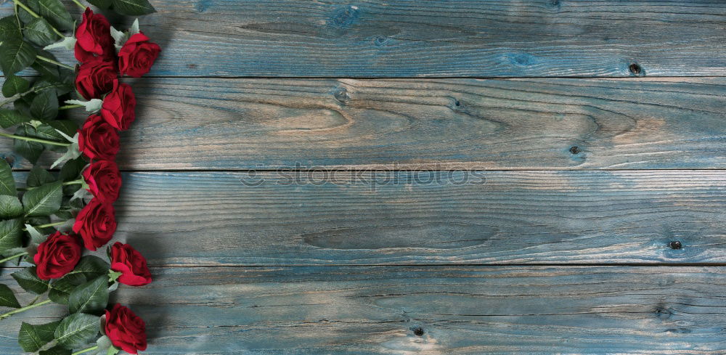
So how far away from us is the green leaf at pixel (77,330) in this picture?
a: 44 inches
b: 88 inches
c: 62 inches
d: 31 inches

d

what depth is the spot at (440,30) at
a: 35 inches
b: 62 inches
c: 110 inches

a

Estimate the distance from the camera to the red rose at pixel (94,38).
a: 44 inches
b: 22 inches
c: 16 inches
d: 32 inches

d

I want to know how far the red rose at pixel (94,38) is from the spot at (205,6).
a: 3 inches
b: 4 inches
c: 7 inches

c

Is the spot at (311,35) out past 20 inches from the camera?
a: No
b: Yes

b

The green leaf at pixel (77,330) is how far from the spot at (311,35)?
a: 13 inches
b: 8 inches
c: 21 inches
d: 36 inches

c

How far away does the spot at (259,31) sit from the point where this was shot?
a: 110 inches
b: 62 inches
c: 34 inches
d: 19 inches

c

